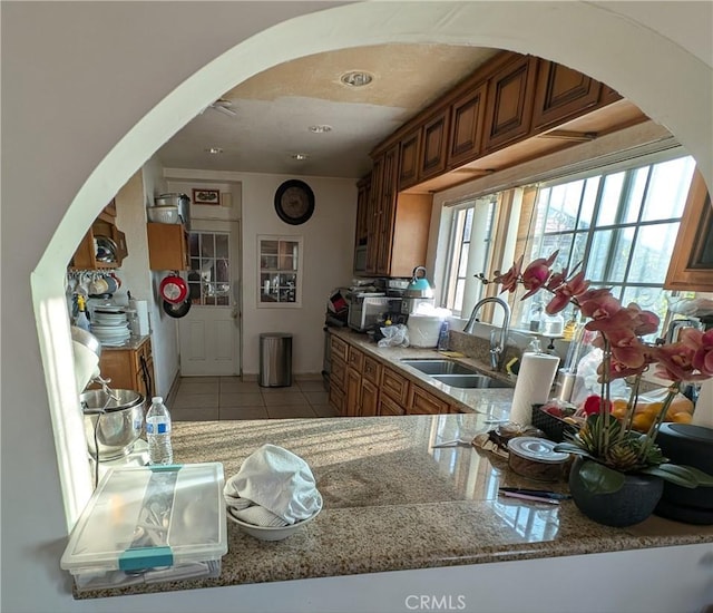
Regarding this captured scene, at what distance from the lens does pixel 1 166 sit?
53 cm

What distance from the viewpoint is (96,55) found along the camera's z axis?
20.7 inches

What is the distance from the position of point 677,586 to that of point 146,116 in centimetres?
156

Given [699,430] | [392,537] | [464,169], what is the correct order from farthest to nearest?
1. [464,169]
2. [699,430]
3. [392,537]

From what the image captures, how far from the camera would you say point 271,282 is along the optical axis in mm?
4688

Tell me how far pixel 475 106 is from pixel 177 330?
4.23 meters

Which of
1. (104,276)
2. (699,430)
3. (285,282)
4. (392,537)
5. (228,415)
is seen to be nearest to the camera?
(392,537)

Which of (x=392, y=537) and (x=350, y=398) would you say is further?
(x=350, y=398)

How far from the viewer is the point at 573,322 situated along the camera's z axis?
196cm

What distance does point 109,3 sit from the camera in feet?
1.70

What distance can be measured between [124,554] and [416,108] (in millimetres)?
2733

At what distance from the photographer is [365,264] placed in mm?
4043

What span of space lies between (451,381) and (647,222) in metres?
1.35

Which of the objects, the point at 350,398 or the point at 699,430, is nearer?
the point at 699,430

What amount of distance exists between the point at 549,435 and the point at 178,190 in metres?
4.72

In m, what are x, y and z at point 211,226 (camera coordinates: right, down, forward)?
(-1.87, -1.02, 4.61)

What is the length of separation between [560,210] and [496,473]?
1.63 m

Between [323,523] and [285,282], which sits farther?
[285,282]

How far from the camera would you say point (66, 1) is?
510 millimetres

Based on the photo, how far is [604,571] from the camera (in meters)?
0.84

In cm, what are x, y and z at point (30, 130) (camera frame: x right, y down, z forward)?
(-48, -26, 53)

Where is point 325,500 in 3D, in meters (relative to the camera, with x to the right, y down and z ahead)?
(-0.08, 0.49, 0.91)

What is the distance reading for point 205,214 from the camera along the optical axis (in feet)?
15.0
